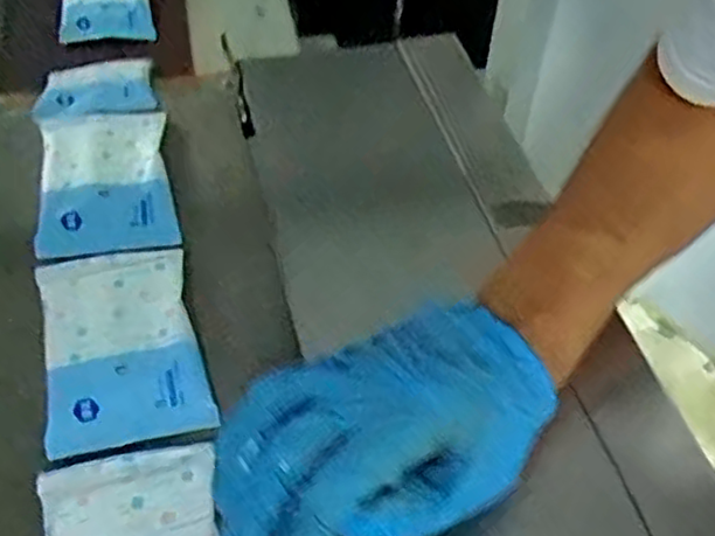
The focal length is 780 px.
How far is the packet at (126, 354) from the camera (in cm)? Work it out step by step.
Opposite edges: (95, 256), (134, 444)
True size: about 11.0 cm
Apparent size = sqrt((134 - 95)^2 + (444 - 256)^2) = 192 px
Distance = focal length * true size / apparent size = 780 * 11.0 / 192 = 44.7 cm
